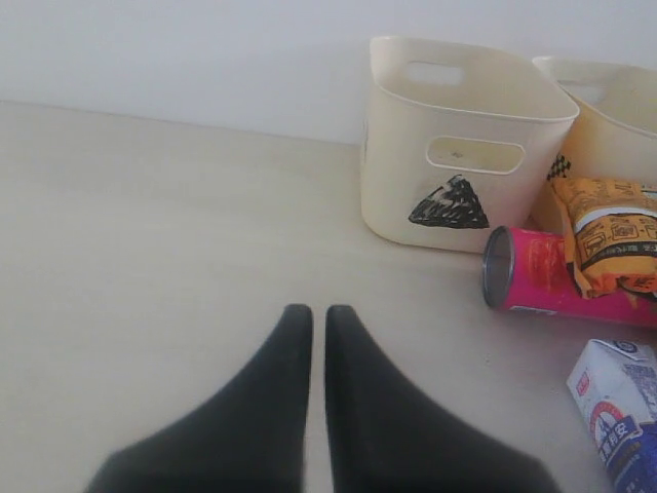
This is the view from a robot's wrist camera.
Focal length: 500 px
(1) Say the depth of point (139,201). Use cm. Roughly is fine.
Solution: Maybe 51 centimetres.
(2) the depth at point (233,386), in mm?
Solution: I'd say 79 millimetres.
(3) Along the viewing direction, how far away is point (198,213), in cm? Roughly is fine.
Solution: Depth: 50 centimetres.
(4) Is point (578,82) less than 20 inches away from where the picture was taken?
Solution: No.
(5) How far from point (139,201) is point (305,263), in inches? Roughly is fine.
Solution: That's roughly 7 inches.
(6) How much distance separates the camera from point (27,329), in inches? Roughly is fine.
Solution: Depth: 14 inches.
